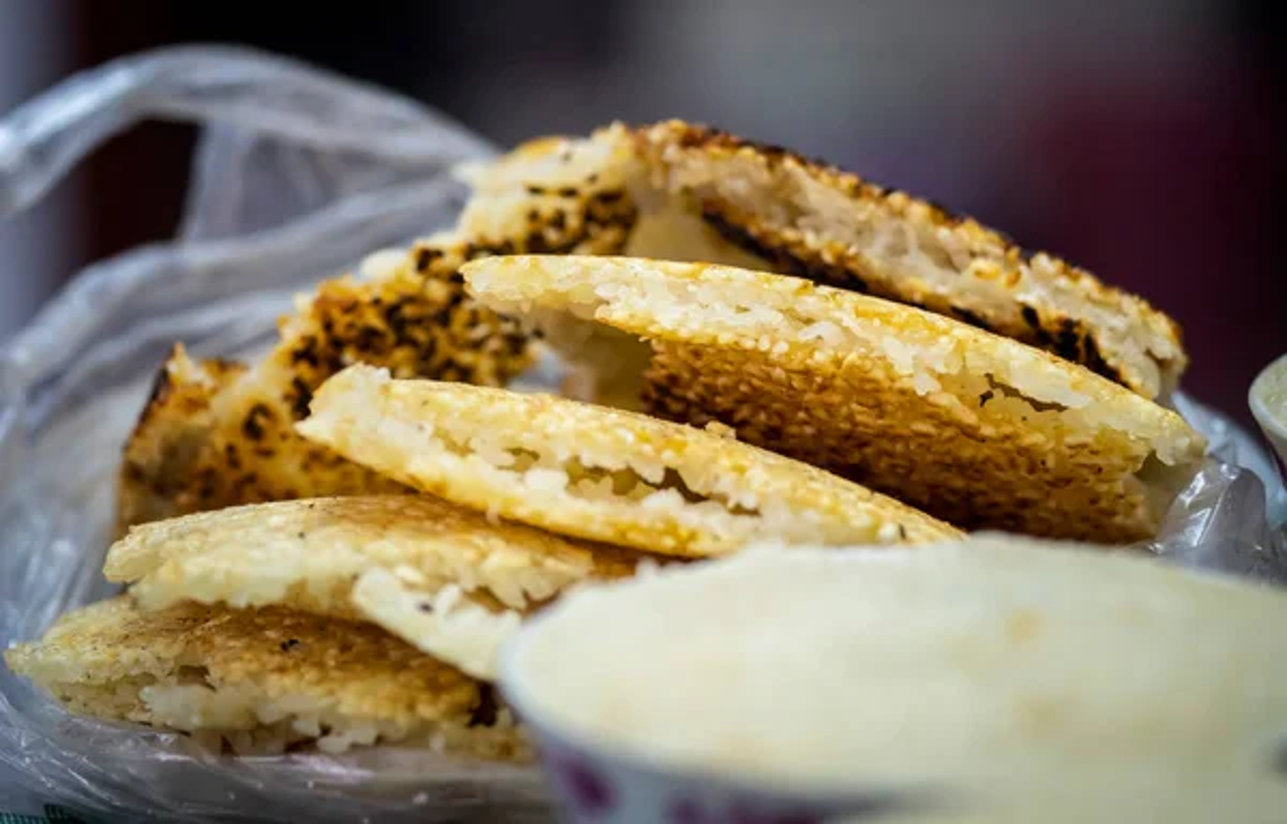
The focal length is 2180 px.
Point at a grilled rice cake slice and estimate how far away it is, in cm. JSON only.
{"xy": [882, 391], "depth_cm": 30.5}
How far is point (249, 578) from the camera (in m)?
0.274
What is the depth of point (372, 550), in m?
0.274
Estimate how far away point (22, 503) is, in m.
0.418
